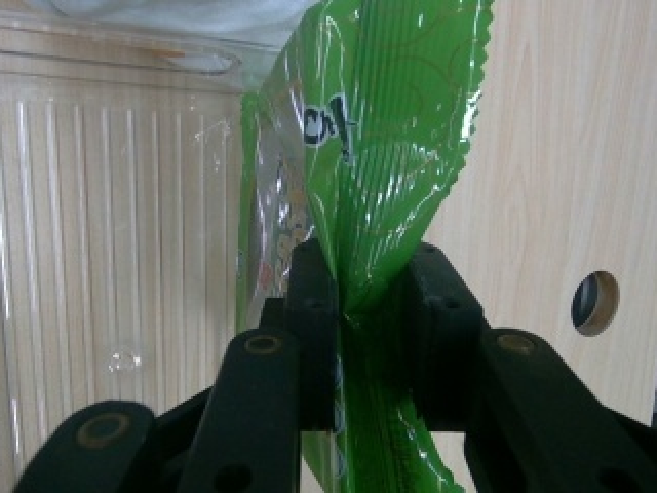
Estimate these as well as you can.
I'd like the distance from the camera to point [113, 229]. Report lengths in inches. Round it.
That's 8 in.
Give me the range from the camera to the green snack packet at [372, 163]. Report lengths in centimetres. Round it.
I'd estimate 7 cm.
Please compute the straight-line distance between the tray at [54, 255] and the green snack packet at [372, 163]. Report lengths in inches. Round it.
Around 7 in, point to point.
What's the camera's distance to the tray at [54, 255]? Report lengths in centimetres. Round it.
Depth: 19 cm.
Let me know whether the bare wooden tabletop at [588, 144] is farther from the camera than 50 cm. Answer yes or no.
no
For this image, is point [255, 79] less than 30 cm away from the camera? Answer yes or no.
yes
